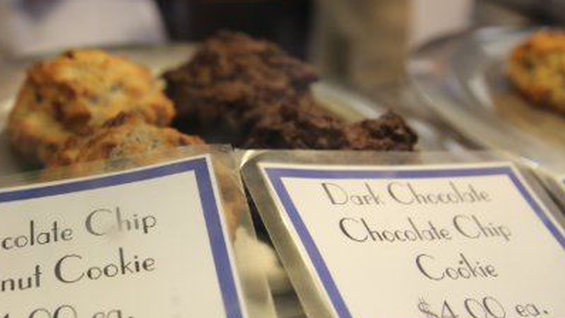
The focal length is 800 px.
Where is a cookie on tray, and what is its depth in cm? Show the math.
Position in the image: (328, 131)
Edges: (253, 127), (416, 135)
Apparent size = √((416 − 253)² + (135 − 127)²) = 163 px
Actual size ≈ 8.8 cm
Depth = focal length × actual size ÷ apparent size = 800 × 8.8 ÷ 163 = 43.2 cm
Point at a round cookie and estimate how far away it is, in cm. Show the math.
Position in the image: (80, 100)
Edges: (7, 121), (154, 78)
Apparent size = √((154 − 7)² + (121 − 78)²) = 153 px
Actual size ≈ 8.9 cm
Depth = focal length × actual size ÷ apparent size = 800 × 8.9 ÷ 153 = 46.5 cm
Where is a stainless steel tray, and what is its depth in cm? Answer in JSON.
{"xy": [493, 97], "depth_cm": 56.5}
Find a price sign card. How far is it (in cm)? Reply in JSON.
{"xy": [435, 256], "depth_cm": 36.9}
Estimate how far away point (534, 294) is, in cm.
36.2
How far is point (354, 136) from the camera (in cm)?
42.7
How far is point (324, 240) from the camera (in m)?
0.364
